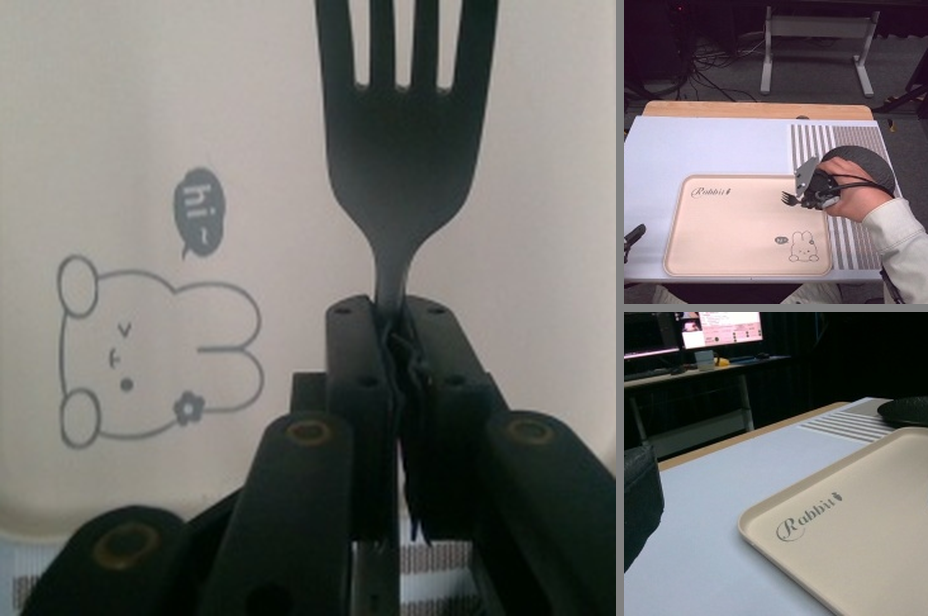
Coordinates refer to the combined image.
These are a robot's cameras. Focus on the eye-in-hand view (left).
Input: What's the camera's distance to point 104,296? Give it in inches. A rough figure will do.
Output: about 8 inches
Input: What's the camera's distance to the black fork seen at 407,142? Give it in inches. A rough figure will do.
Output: about 4 inches
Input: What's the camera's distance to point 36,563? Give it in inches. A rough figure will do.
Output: about 8 inches
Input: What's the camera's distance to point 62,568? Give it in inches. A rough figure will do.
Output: about 2 inches
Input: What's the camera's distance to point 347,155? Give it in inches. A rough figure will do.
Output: about 4 inches
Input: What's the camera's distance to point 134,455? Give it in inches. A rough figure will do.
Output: about 8 inches
